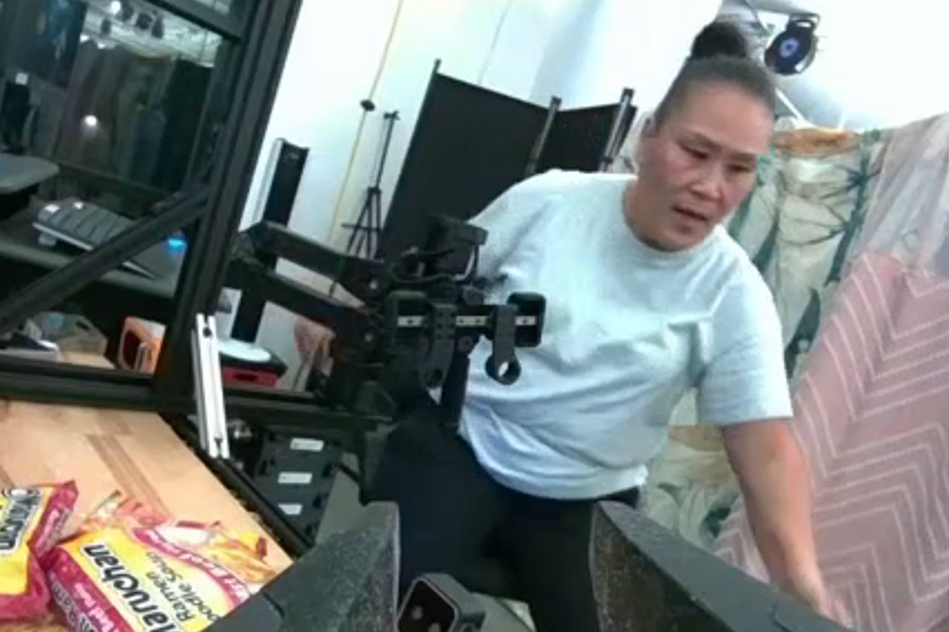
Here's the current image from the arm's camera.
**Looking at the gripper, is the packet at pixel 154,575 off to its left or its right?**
Left.

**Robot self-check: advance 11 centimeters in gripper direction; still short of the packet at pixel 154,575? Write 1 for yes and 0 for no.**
1

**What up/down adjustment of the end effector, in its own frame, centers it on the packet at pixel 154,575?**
Down by 15.4 centimeters.

